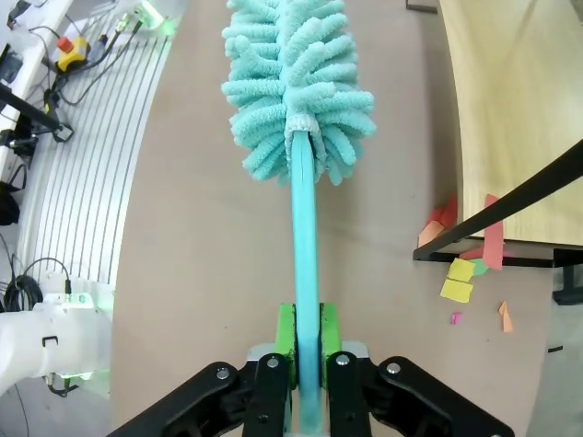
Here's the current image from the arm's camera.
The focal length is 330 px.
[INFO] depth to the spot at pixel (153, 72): 0.668 metres
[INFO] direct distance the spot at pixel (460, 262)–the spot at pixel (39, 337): 0.606 metres
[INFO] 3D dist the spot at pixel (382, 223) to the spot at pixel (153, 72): 0.615 metres
